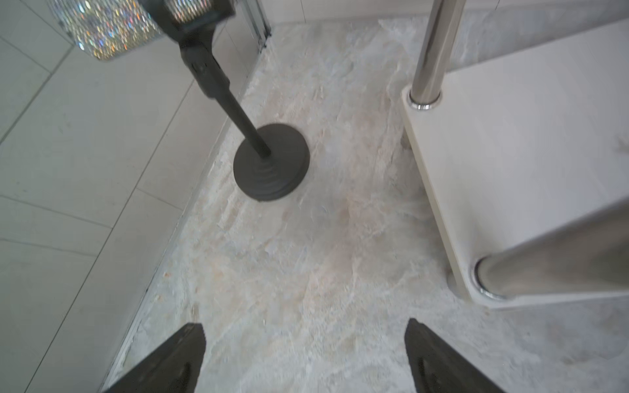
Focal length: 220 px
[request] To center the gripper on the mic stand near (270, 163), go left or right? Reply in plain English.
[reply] With respect to the fingers, the mic stand near (270, 163) is located on the left.
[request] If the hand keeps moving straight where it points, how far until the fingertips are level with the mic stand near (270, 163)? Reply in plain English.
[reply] The approach depth from the fingertips to the mic stand near (270, 163) is about 22.2 centimetres.
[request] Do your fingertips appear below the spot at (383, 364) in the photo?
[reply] No.
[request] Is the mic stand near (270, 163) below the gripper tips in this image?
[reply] No.
